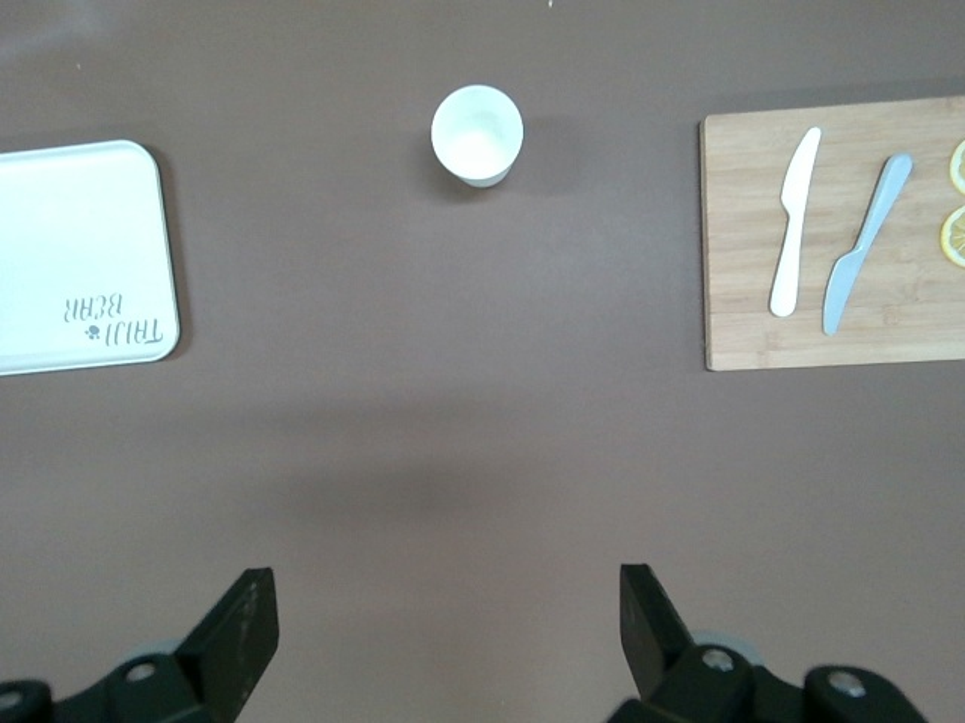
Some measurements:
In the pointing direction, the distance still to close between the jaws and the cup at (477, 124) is 383mm.
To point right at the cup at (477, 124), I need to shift 6mm to the right and 231mm up.
